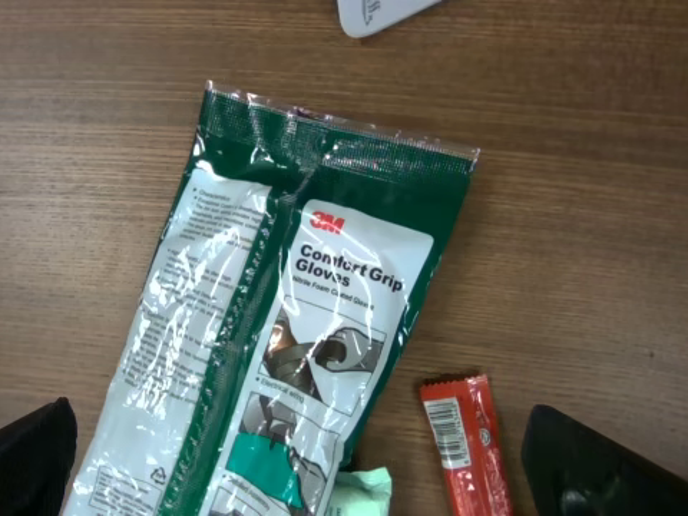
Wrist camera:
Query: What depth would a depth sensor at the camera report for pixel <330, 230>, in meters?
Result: 0.213
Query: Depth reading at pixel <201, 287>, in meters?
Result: 0.222
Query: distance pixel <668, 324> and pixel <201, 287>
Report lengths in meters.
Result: 0.228
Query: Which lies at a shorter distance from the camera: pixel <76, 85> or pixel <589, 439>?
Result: pixel <589, 439>
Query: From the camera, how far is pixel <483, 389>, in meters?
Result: 0.232
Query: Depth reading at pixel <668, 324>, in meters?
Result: 0.239
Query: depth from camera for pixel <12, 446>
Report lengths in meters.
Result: 0.070
